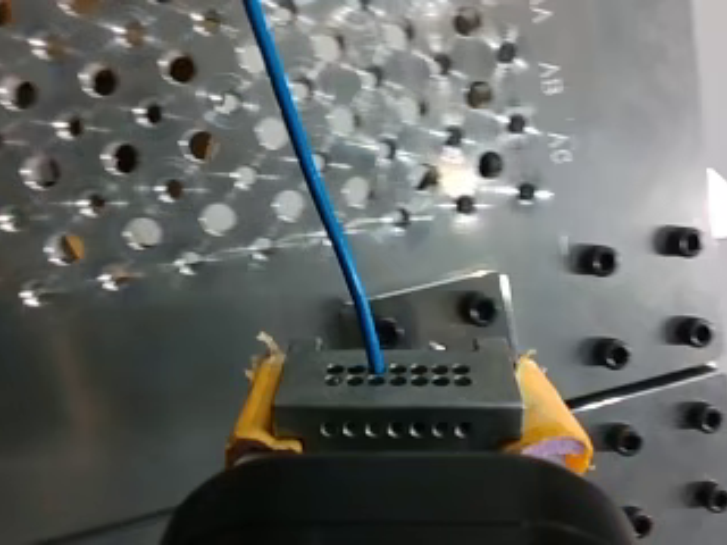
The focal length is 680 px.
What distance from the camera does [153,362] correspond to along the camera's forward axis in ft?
0.631

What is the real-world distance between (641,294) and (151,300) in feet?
0.492

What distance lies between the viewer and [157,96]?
0.183 metres

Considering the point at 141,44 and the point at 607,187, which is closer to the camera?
the point at 141,44

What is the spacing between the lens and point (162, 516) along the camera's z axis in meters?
0.199

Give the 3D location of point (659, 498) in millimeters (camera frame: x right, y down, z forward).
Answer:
(101, 77, 229)

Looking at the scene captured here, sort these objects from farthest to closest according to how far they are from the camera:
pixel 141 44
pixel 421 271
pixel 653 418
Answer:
1. pixel 653 418
2. pixel 421 271
3. pixel 141 44

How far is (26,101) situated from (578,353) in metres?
0.173

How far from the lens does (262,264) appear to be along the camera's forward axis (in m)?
0.194

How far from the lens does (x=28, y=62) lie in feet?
0.578

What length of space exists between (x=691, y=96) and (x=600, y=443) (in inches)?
4.48

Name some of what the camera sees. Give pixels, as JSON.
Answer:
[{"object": "black multi-pin connector", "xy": [398, 387]}, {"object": "blue cable", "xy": [314, 185]}]

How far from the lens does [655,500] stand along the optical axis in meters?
0.228

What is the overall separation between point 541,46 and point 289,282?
0.100 metres

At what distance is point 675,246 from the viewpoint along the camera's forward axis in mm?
214

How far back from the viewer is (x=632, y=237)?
0.214 metres

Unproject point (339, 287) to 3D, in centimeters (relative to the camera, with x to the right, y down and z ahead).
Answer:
(-0.7, 0.4, 19.9)

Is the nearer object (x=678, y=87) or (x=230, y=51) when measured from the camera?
(x=230, y=51)
